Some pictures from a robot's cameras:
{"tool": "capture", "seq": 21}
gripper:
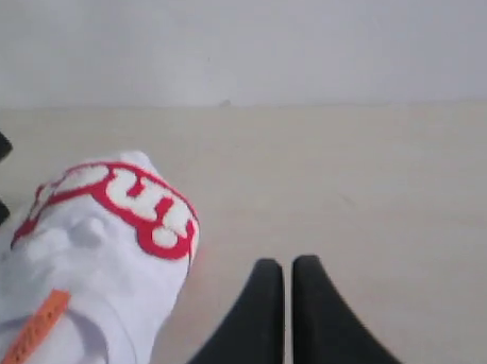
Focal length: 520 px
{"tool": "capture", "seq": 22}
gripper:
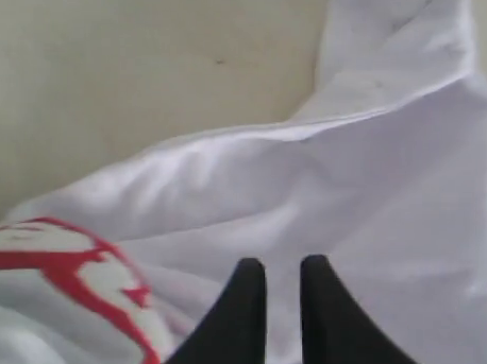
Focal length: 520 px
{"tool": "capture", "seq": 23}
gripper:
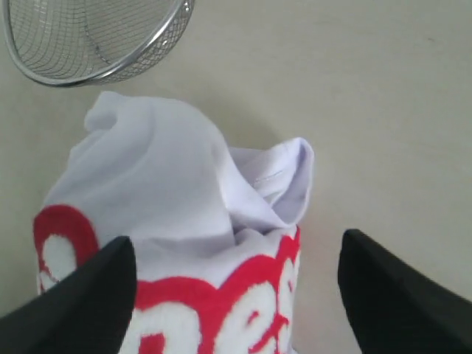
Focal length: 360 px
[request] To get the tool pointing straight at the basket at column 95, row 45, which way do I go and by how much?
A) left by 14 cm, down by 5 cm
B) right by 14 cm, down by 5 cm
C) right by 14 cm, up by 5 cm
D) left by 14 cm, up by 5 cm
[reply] D
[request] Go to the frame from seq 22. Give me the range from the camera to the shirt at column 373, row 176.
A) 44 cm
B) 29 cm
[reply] B
